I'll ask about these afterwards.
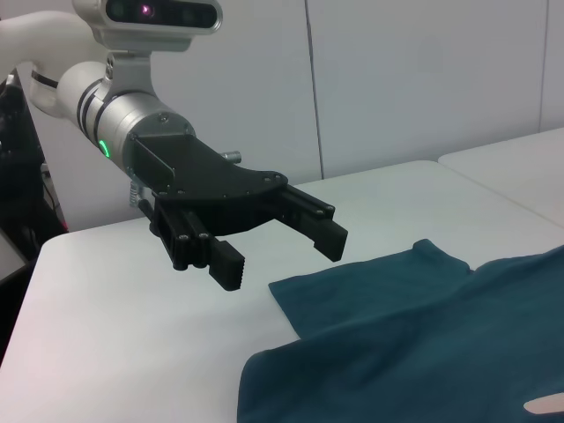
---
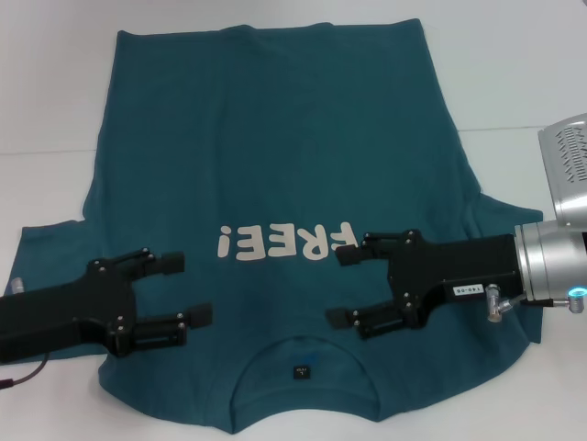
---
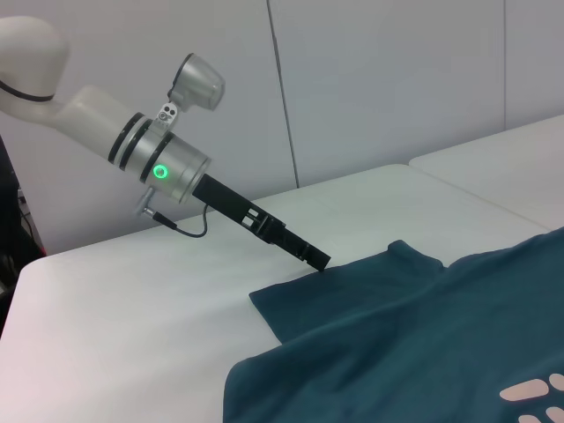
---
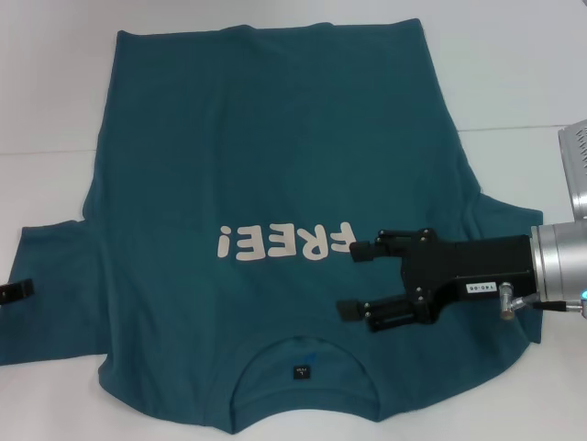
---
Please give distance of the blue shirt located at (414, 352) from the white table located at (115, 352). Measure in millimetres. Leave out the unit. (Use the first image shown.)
266

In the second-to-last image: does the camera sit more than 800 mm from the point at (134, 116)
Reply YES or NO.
NO

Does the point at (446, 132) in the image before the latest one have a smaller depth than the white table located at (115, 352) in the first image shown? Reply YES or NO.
NO

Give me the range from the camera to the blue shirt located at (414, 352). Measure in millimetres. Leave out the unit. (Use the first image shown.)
426

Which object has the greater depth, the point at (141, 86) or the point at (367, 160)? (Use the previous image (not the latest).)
point at (367, 160)

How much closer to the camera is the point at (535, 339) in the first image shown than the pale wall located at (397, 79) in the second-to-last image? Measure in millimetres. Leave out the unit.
436

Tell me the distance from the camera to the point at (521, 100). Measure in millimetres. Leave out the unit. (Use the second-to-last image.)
933

